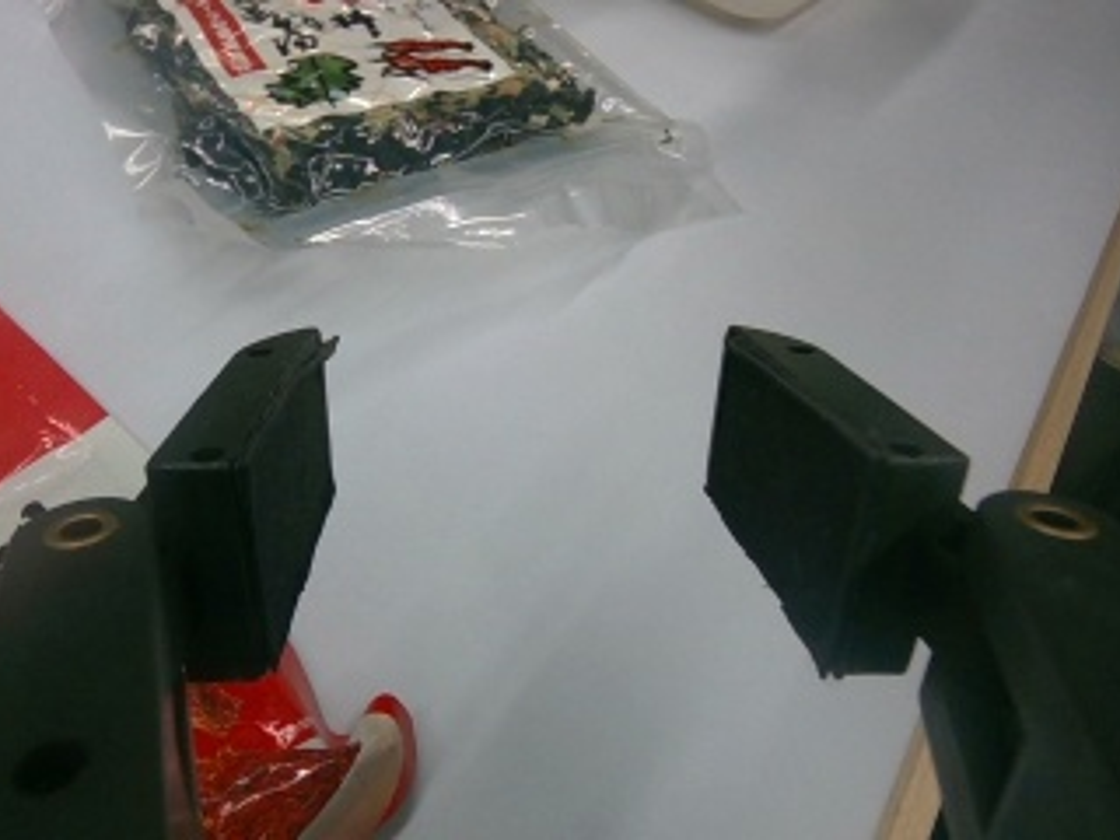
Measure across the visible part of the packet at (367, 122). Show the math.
Physical size ≈ 19.0 cm
Edge pixels: (106, 122), (673, 122)
Size in the image = 673 - 106 = 567 px
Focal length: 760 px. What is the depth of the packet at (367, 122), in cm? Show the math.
Distance from the camera = focal length · physical size / size in the image = 760 · 19.0 / 567 = 25.5 cm
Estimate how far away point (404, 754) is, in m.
0.143
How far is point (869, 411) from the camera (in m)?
0.084
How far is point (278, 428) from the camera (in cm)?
8.6
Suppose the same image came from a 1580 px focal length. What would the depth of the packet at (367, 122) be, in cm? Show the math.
Distance from the camera = focal length · physical size / size in the image = 1580 · 19.0 / 567 = 52.9 cm
